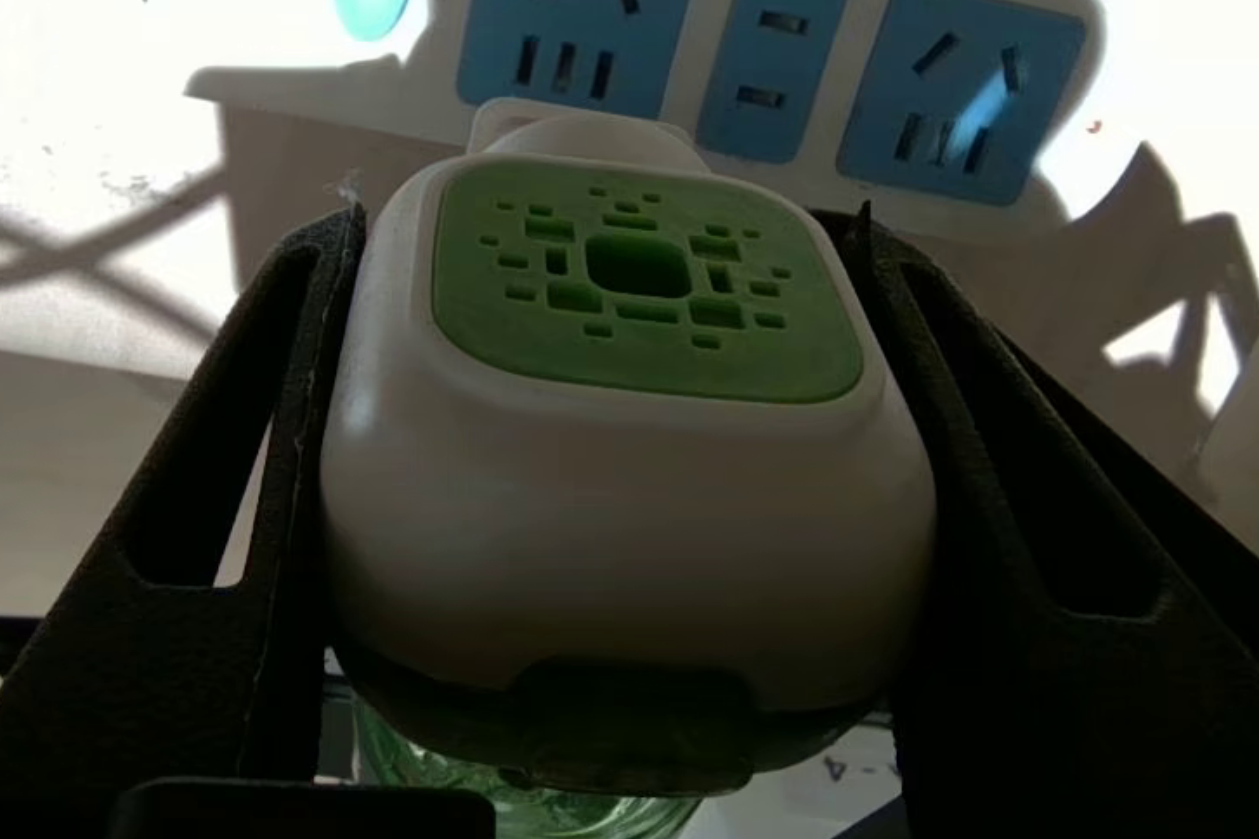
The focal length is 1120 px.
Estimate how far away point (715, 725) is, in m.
0.081
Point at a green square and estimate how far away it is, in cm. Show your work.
Pixel: (630, 279)
Edge pixels: (431, 259), (842, 302)
Apparent span = √((842 − 431)² + (302 − 259)²) = 413 px
Real span ≈ 3.3 cm
Depth = focal length × real span / apparent span = 1120 × 3.3 / 413 = 8.9 cm
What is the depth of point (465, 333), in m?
0.083
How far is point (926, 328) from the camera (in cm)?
9.8
